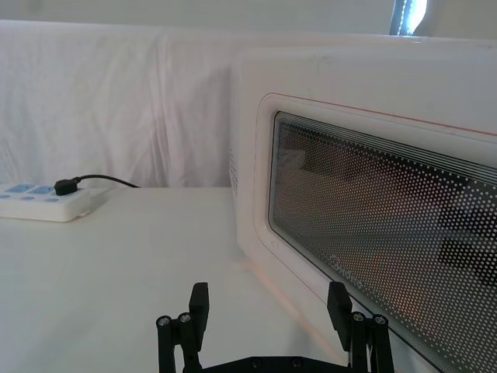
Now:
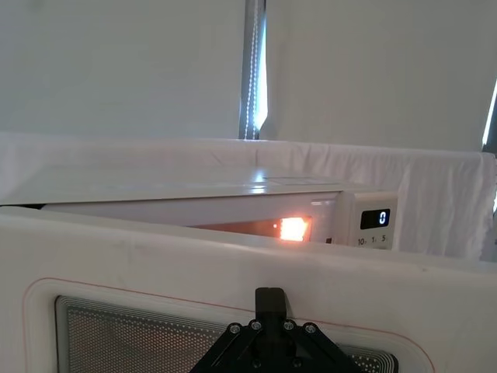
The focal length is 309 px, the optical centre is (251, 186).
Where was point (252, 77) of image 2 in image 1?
out of view
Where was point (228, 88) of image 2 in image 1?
out of view
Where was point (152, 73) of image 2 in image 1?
out of view
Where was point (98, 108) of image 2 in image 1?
[257, 13]
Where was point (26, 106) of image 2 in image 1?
[202, 13]
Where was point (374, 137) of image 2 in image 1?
out of view
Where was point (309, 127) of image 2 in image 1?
[476, 28]
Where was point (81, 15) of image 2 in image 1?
out of view
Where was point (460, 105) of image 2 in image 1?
out of view
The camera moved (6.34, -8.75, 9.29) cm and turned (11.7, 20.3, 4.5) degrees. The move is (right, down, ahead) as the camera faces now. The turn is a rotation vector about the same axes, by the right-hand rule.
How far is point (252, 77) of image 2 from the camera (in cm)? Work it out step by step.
Match in image 1: out of view, so can't triangulate
Depth ≈ 90.2 cm
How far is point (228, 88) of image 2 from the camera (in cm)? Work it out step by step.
Match in image 1: out of view, so can't triangulate
Depth ≈ 88.0 cm
